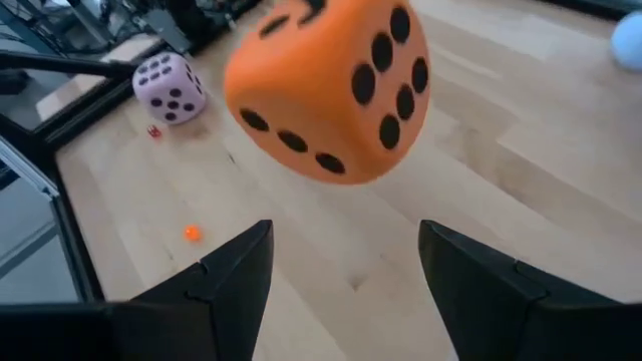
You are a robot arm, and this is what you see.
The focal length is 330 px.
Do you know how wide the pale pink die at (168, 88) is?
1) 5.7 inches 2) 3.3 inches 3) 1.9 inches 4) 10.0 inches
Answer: 2) 3.3 inches
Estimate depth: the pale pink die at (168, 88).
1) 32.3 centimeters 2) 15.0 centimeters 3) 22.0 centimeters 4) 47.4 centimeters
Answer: 4) 47.4 centimeters
